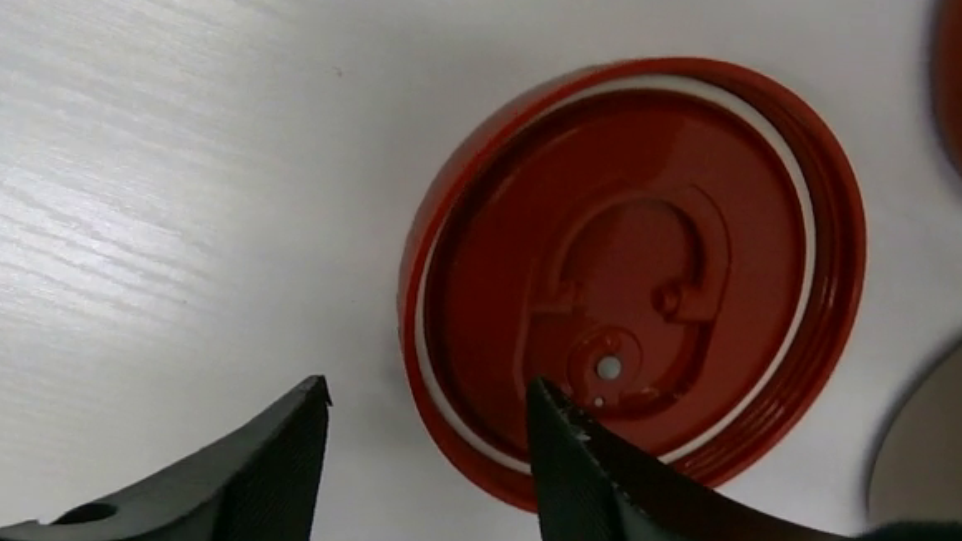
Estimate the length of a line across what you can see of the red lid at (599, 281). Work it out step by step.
Real size ≈ 11.6 cm
Opposite edges: (401, 307), (863, 248)
Size in pixels = √((863 - 401)² + (307 - 248)²) = 466 px
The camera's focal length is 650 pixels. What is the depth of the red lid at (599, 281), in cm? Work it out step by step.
Depth = focal length × real size / size in pixels = 650 × 11.6 / 466 = 16.2 cm
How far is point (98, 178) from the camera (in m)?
0.138
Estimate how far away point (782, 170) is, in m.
0.158
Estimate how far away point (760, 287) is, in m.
0.168
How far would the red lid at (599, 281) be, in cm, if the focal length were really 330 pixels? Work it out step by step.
Depth = focal length × real size / size in pixels = 330 × 11.6 / 466 = 8.2 cm
